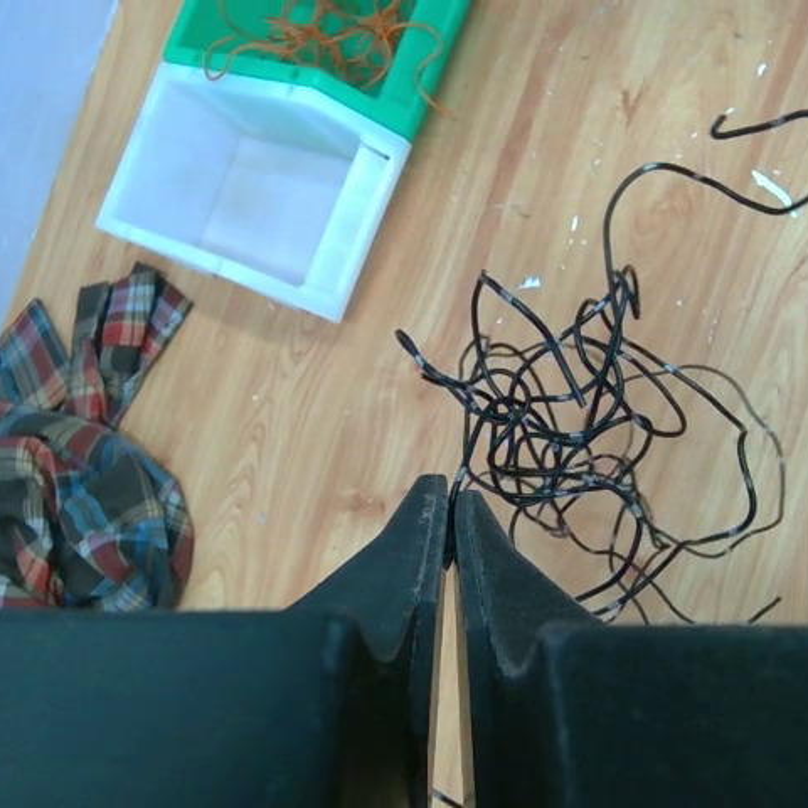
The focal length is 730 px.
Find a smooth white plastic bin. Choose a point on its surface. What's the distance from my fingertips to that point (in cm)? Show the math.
Where the fingertips would meet: pixel (450, 502), depth ≈ 14.9 cm
Smooth white plastic bin: pixel (255, 177), depth ≈ 53.4 cm
Forward = object depth − fingertip depth = 53.4 − 14.9 = 38.5 cm
Right of the fingertips ≈ -14.6 cm
Down from the fingertips ≈ -19.1 cm
Straight-line distance = √(forward² + right² + down²) = √(38.5² + (-14.6)² + (-19.1)²) = 45.4 cm
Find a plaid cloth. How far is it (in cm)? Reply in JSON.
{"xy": [51, 531], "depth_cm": 52.5}
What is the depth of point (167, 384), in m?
0.540
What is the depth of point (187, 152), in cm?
51.1
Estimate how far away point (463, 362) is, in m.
0.431
